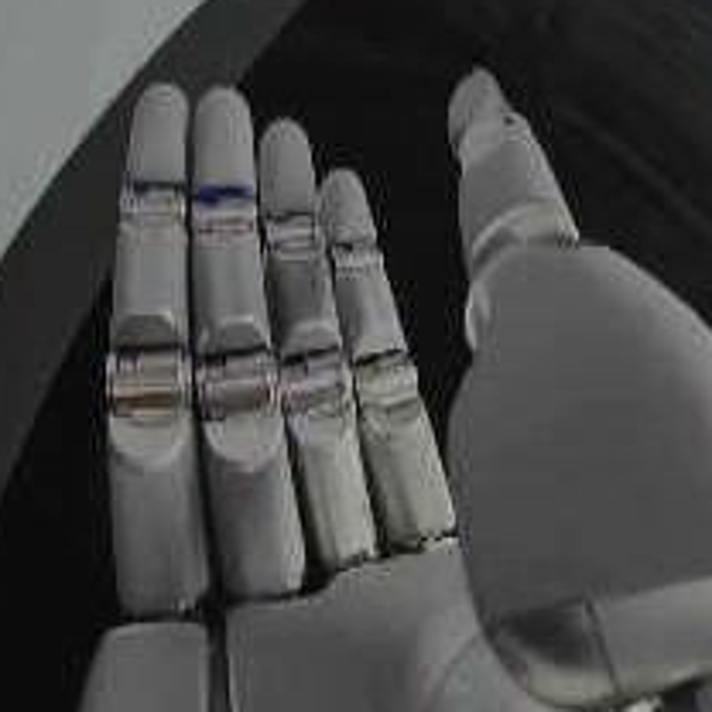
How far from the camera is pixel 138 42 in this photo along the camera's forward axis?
0.211 metres

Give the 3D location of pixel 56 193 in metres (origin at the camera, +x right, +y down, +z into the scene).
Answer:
(-0.164, -0.062, 0.219)

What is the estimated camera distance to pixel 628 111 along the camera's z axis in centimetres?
90.9

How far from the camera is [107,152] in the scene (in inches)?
9.72

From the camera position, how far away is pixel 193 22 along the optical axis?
26.6cm

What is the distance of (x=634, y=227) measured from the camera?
79.9 cm

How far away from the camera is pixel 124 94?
9.46 inches

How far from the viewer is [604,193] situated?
808 millimetres

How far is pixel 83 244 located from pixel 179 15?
4.88 inches

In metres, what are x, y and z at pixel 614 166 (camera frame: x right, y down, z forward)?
(0.547, -0.323, 0.840)

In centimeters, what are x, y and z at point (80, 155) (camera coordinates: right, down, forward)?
(-15.5, -8.0, 22.5)

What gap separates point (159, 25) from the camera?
0.220 meters

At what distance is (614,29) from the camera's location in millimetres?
1005
